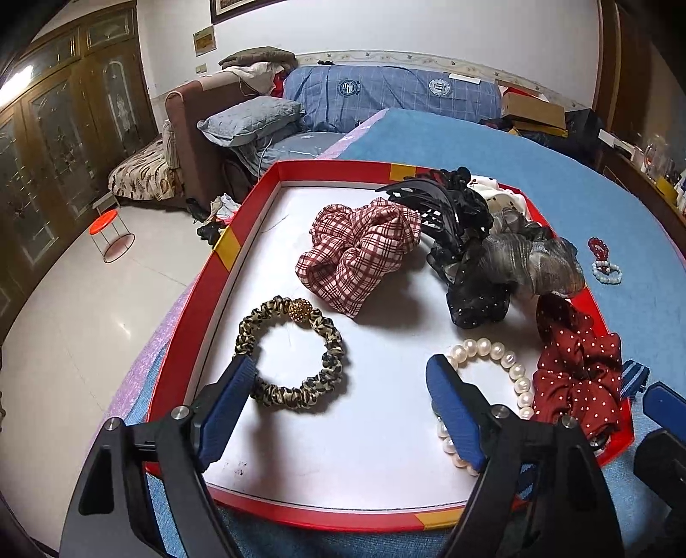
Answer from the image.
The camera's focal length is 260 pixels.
Camera-to-plaid scrunchie seen at (360,253) range? No need to be exact.
I'd estimate 119 mm.

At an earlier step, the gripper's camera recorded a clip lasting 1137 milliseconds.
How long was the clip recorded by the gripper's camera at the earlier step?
The clip lasted 1137 milliseconds.

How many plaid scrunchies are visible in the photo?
One plaid scrunchie.

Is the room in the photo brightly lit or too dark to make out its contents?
The room is brightly lit, and its contents can be made out.

What is the direct line distance between the spot seen at (528,262) and the sofa seen at (386,95)? No need to be exact.
Looks like 1672 mm.

Ranking the sofa seen at (386,95) and the spot seen at (528,262) by distance from the camera, which comes out farther?
My answer is the sofa.

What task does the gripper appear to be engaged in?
It appears to be picking up or sorting hair accessories.

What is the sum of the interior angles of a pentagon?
540 degrees.

Can you measure the plaid scrunchie seen at (360,253) to the surface at (177,241)? No need to be exact.
That's roughly 1783 mm.

